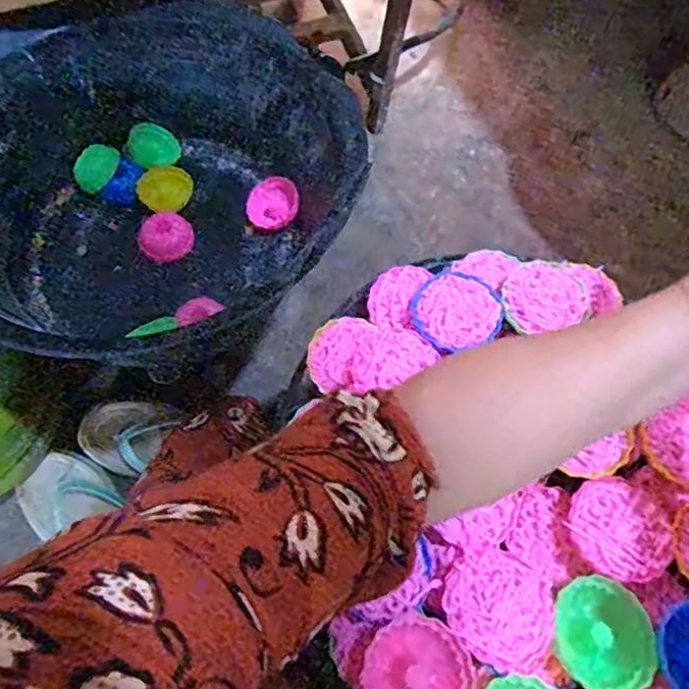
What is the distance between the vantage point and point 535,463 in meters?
0.343

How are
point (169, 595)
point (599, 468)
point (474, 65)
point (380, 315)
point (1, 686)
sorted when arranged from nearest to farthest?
point (1, 686)
point (169, 595)
point (599, 468)
point (380, 315)
point (474, 65)

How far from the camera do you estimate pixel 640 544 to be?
0.405m

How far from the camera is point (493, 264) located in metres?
0.490

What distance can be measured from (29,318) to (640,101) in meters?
1.042

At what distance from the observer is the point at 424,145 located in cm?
106.7

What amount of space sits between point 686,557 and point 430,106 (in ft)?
2.894

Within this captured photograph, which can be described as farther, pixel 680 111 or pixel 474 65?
pixel 474 65

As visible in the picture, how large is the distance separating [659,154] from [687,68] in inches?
6.19

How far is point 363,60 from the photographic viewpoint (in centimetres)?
96.9

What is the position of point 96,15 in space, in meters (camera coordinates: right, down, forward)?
(-0.259, -0.343, 0.628)

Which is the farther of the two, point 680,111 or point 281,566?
point 680,111

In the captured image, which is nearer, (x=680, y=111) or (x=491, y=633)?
(x=491, y=633)

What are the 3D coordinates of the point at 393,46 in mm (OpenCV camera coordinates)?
(71, -431, 894)

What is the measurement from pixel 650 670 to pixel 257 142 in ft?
2.023

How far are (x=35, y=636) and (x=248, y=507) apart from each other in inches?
3.61

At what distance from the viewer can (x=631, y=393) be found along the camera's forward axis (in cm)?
33.7

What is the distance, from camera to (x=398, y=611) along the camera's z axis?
38.4cm

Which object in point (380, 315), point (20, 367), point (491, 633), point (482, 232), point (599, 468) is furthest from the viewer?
point (482, 232)

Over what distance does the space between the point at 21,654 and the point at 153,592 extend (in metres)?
0.041

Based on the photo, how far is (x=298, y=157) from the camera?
2.283 ft

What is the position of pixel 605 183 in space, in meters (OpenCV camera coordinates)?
(0.442, -0.274, 1.090)

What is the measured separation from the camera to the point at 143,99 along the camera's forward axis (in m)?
0.701
